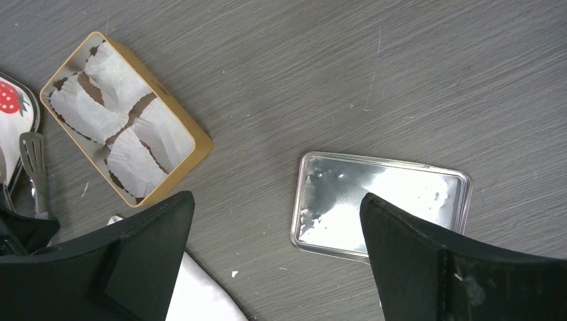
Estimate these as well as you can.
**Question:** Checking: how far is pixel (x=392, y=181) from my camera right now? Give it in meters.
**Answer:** I'd estimate 0.34 meters.

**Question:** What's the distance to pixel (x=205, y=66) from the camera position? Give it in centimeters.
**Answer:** About 37 centimeters from the camera.

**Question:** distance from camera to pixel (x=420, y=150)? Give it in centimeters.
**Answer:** I'd estimate 33 centimeters.

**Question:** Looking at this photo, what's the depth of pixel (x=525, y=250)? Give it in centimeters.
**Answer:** The depth is 32 centimeters.

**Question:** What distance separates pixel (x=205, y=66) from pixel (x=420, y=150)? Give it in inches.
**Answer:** It's about 11 inches.

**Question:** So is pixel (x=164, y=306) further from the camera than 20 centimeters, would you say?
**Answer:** no

